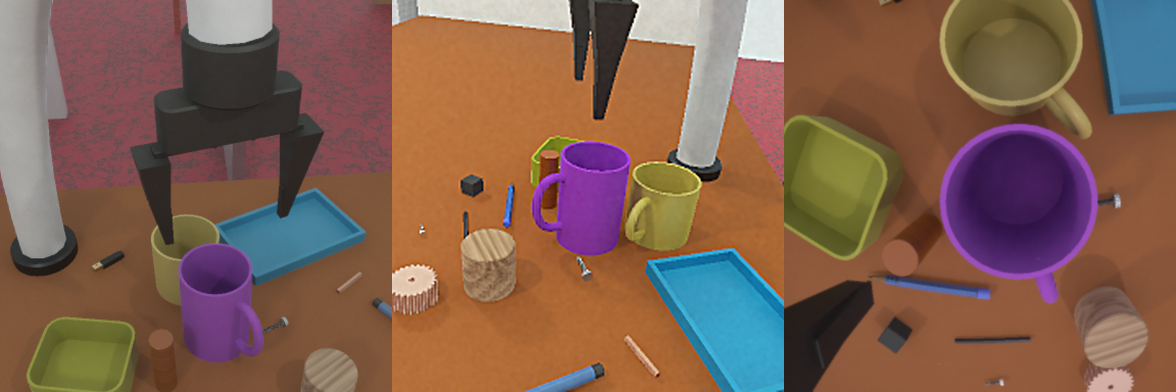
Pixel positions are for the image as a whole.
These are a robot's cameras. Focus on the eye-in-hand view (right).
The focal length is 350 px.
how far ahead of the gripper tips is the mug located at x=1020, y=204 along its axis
7.0 inches
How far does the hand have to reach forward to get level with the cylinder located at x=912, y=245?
4.1 inches
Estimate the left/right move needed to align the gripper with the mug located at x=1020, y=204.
left 0.1 inches
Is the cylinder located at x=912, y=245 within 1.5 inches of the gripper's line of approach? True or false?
false
